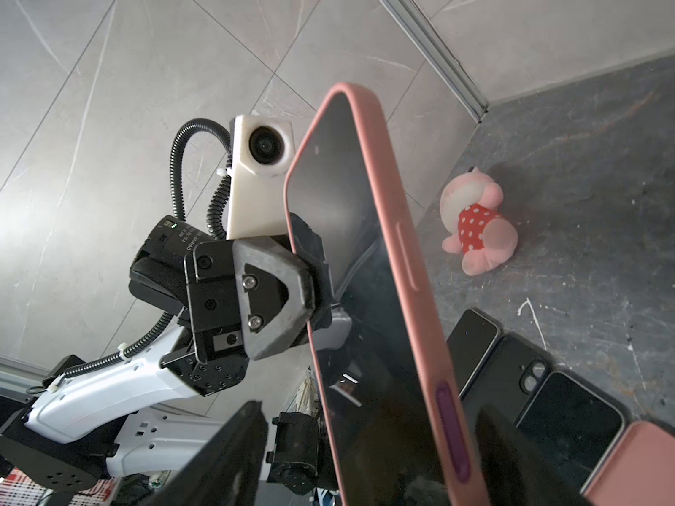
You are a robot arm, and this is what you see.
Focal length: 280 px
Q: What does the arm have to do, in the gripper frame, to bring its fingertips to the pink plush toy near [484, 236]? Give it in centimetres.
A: Shift 15.6 cm to the right, 7.1 cm down and 30.8 cm forward.
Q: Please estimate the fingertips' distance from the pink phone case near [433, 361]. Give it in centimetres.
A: Something like 4.5 cm.
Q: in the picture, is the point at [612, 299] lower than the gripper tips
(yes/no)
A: No.
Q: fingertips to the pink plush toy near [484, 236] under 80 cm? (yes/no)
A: yes
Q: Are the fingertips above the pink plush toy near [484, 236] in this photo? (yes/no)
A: No.
